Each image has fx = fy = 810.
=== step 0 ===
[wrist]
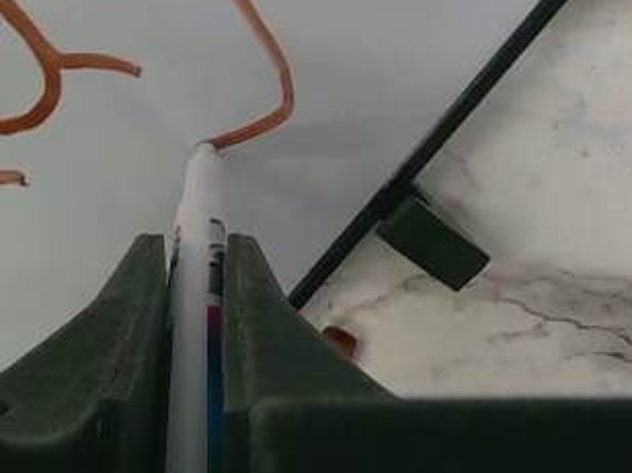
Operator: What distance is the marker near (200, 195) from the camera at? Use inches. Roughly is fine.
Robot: 6
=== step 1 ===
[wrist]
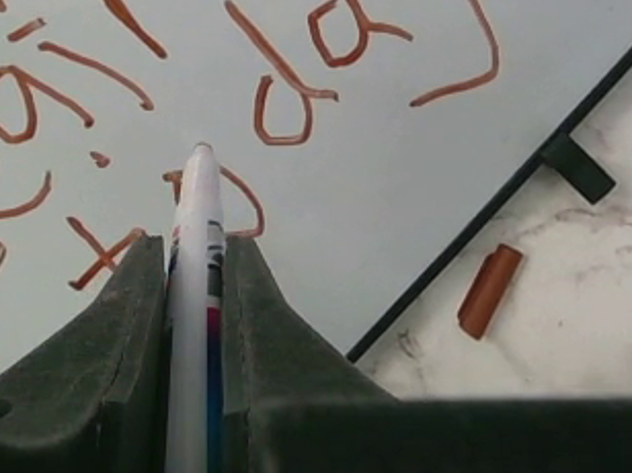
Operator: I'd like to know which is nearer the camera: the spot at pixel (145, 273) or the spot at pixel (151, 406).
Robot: spot at pixel (151, 406)
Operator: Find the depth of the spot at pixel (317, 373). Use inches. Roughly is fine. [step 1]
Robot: 3
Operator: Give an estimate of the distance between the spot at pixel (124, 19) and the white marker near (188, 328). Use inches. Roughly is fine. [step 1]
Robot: 8
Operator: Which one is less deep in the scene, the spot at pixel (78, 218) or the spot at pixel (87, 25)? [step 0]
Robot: spot at pixel (87, 25)
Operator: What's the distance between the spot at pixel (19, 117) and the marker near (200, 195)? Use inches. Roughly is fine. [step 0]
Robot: 2
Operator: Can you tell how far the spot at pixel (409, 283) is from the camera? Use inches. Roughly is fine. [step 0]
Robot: 9
